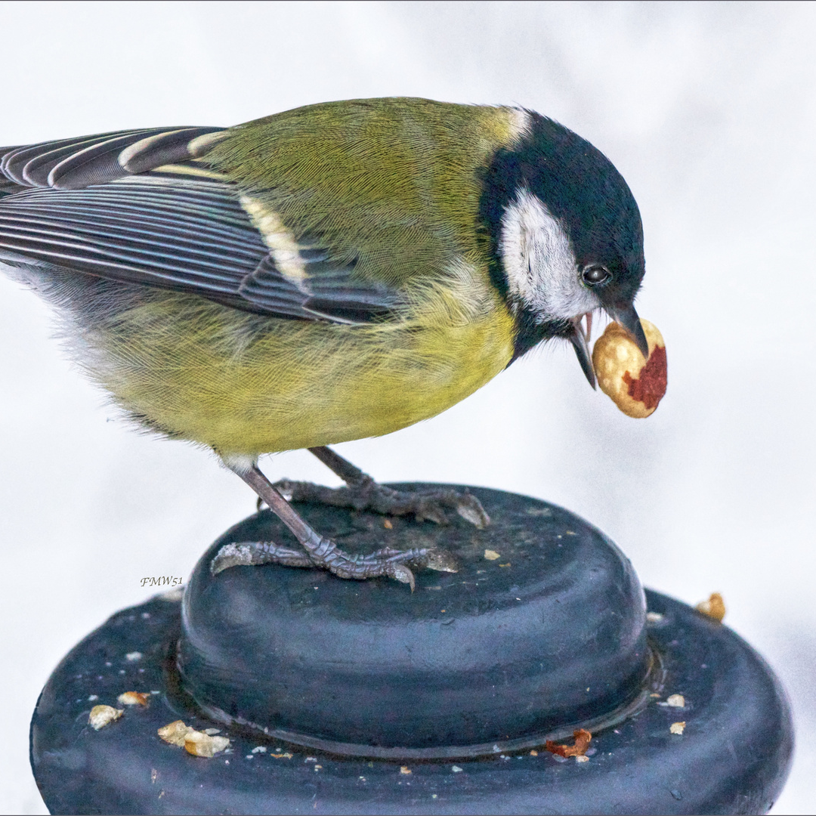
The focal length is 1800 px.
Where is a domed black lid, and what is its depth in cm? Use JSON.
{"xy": [425, 640], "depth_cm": 22.8}
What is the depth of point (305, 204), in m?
0.253
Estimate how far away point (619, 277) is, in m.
0.249
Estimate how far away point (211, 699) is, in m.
0.237
